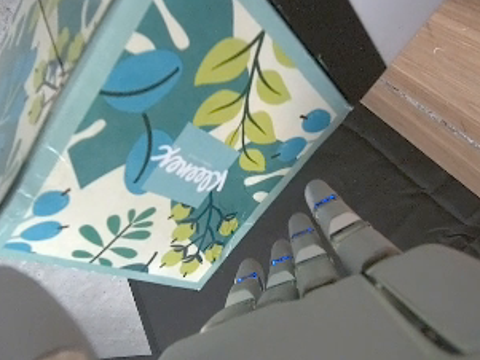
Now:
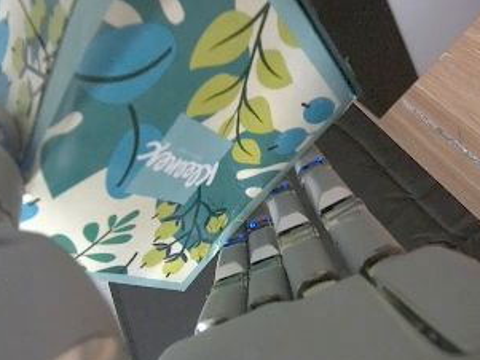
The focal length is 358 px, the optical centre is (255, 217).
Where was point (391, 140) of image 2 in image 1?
[400, 136]
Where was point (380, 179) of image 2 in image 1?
[392, 176]
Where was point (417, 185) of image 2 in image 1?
[430, 180]
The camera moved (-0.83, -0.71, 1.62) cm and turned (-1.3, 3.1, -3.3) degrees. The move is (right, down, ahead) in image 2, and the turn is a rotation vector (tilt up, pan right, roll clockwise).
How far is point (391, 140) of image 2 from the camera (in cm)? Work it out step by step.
Match in image 1: (400, 136)
Lens distortion: small, but non-square pixels can throw off triangulation
Estimated depth ≈ 71.9 cm
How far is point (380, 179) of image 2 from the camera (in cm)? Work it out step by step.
Match in image 1: (392, 176)
Lens distortion: small
Without the rotation = (392, 176) rotated by (1.3, -3.1, 3.3) degrees = (373, 176)
Disparity in x = 373 - 380 = -7 px, too small to triangulate
Estimated depth ≈ 71.3 cm
